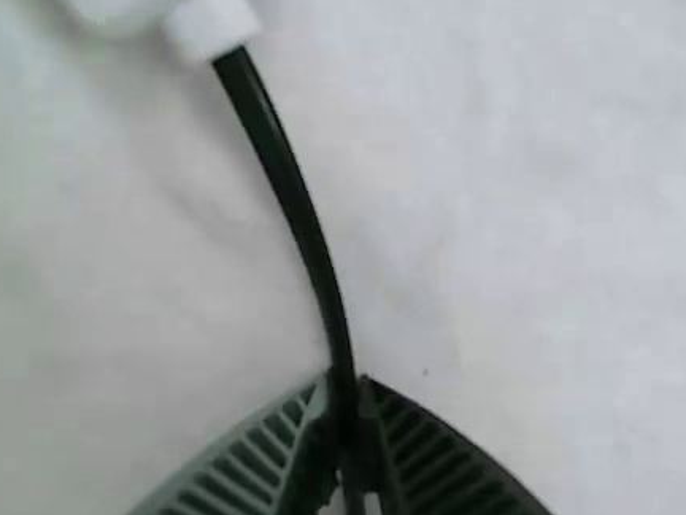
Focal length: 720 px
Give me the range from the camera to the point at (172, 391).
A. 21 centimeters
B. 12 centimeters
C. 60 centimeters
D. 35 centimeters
B
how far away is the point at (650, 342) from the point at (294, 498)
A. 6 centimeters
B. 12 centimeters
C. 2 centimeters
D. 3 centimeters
A
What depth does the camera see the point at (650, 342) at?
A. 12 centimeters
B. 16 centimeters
A
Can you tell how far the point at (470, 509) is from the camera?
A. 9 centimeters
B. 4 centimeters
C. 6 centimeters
A
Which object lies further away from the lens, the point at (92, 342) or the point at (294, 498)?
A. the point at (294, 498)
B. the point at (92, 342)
B
